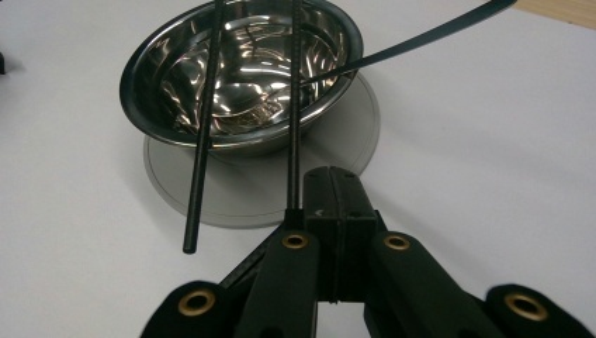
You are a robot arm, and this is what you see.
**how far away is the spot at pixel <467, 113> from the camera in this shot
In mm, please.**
197 millimetres.

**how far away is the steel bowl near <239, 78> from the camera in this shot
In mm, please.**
219 millimetres.

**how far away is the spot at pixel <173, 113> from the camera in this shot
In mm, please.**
189 millimetres.

